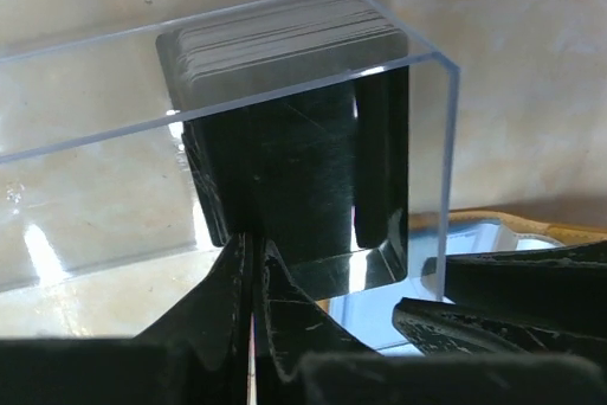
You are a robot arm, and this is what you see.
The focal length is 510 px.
1. sideways move needed to align with the dark credit cards near x=285, y=32?
right 0.009 meters
2. In the direction the gripper is pointing, how far off is the dark credit cards near x=285, y=32?
0.036 meters
